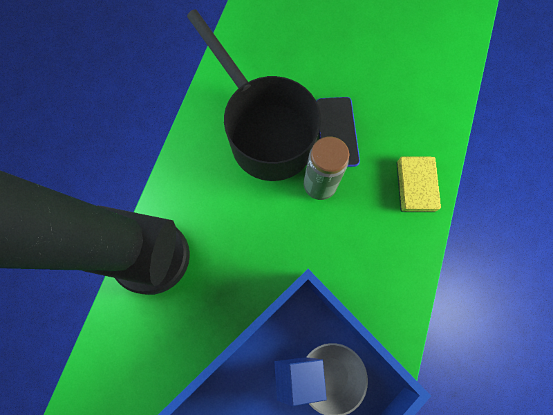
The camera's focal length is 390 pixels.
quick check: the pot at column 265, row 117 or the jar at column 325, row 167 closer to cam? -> jar
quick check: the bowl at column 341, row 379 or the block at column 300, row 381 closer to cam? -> block
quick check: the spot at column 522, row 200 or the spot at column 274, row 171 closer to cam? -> spot at column 274, row 171
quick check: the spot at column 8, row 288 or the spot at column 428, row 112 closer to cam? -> spot at column 428, row 112
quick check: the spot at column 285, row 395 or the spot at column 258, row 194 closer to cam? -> spot at column 285, row 395
